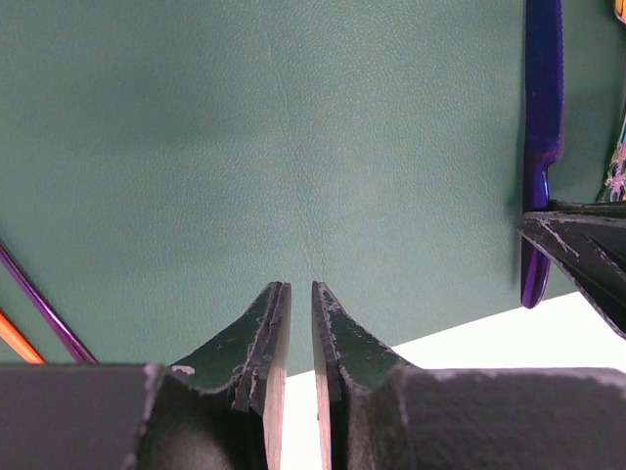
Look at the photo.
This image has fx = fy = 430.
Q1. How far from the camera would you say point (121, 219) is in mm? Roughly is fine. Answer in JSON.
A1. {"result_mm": 226}

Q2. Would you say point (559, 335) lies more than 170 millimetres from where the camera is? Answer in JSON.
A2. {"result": true}

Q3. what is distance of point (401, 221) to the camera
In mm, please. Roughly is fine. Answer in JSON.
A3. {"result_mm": 252}

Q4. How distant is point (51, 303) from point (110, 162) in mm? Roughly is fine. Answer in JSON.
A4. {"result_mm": 93}

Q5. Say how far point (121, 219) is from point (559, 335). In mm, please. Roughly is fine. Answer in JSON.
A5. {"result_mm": 305}

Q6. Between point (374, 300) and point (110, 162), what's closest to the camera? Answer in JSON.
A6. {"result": "point (110, 162)"}

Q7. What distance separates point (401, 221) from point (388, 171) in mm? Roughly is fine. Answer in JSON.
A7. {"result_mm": 32}

